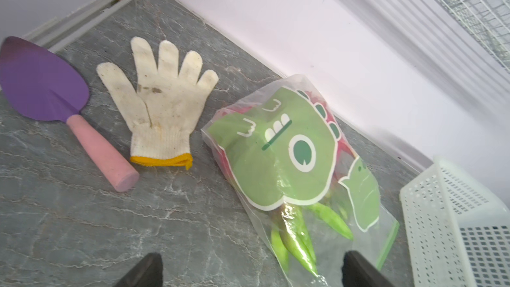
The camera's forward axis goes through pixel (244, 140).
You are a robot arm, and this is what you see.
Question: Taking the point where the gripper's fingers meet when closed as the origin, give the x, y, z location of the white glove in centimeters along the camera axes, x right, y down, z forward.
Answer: (-12.1, -9.5, 21.7)

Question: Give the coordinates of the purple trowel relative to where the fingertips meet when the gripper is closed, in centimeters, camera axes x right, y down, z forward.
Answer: (-23.9, -11.2, 15.7)

